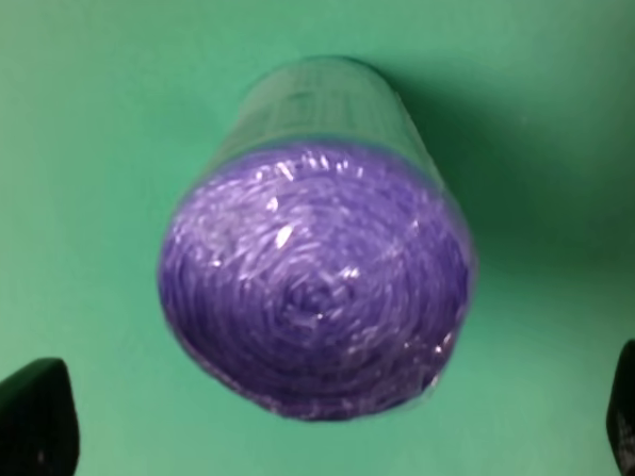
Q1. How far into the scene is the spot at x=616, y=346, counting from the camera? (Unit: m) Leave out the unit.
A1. 0.270

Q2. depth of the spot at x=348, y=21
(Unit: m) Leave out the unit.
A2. 0.224

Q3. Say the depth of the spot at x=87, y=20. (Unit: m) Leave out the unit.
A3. 0.223

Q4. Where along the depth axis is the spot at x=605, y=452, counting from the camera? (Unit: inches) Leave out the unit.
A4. 11.4

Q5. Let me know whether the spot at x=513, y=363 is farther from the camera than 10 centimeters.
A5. Yes

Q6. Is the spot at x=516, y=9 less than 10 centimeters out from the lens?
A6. No

